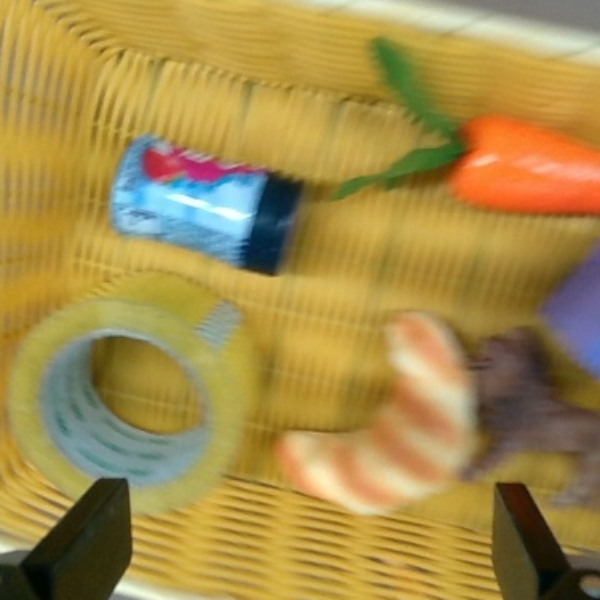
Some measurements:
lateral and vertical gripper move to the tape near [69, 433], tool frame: Left by 13 centimeters, then down by 4 centimeters
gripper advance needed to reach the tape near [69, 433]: 14 centimeters
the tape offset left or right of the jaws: Left by 13 centimeters
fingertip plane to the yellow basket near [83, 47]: 14 centimeters
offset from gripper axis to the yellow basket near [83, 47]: Left by 12 centimeters, then up by 15 centimeters
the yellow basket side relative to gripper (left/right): Left
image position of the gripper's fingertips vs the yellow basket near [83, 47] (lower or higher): Lower
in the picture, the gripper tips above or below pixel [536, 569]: Above
